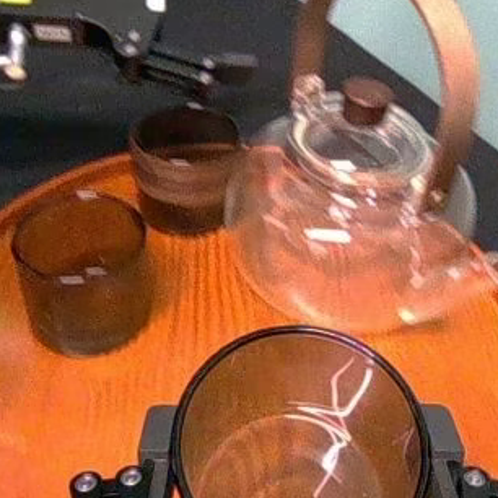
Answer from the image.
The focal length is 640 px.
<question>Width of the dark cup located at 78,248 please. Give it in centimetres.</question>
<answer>Looks like 6.0 cm.</answer>
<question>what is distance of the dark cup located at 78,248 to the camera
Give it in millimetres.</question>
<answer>364 mm from the camera.</answer>
